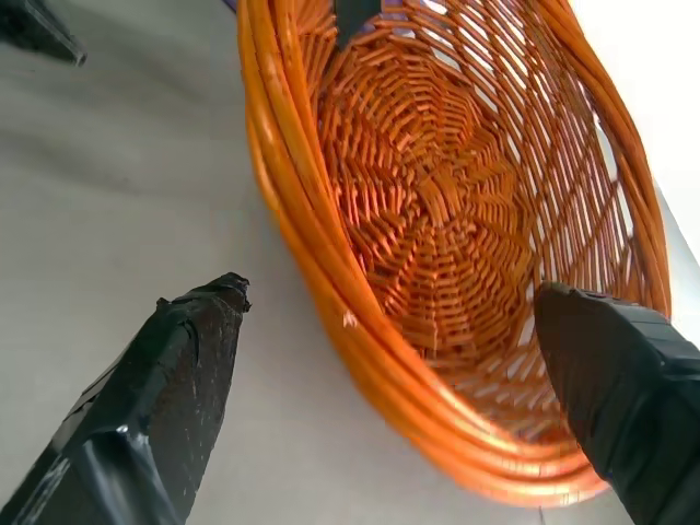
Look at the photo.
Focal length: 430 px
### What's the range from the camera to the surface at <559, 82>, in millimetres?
About 236 millimetres from the camera.

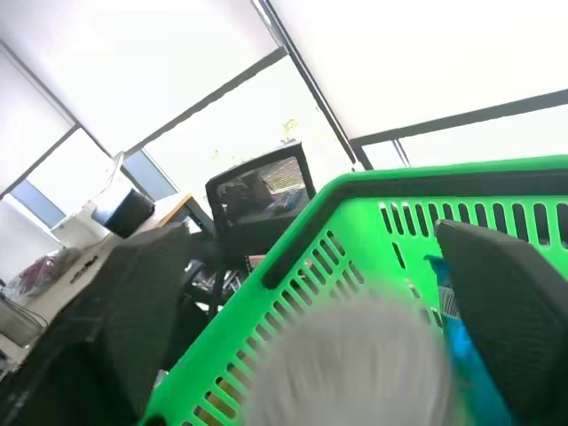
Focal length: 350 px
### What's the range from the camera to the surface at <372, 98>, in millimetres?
About 909 millimetres from the camera.

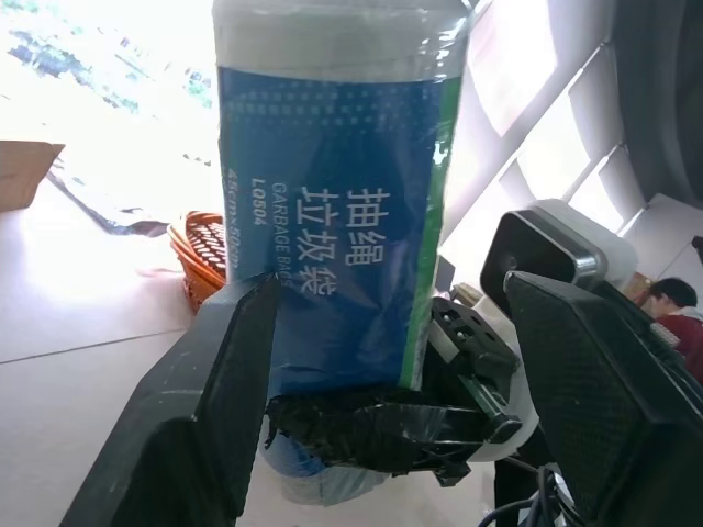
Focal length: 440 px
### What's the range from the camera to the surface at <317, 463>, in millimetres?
About 118 millimetres from the camera.

